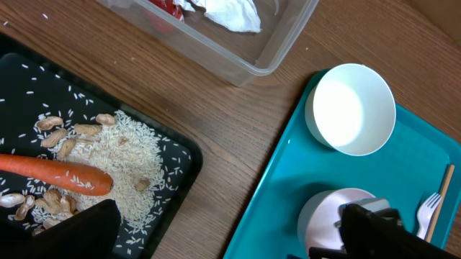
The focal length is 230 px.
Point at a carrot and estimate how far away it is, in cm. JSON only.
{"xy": [48, 171], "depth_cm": 25.1}
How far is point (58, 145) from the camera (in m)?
0.268
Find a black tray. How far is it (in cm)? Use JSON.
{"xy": [24, 105], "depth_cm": 26.7}
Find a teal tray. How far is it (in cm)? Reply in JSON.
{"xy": [399, 173], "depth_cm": 36.1}
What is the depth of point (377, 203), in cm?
20.2
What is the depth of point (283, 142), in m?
0.320
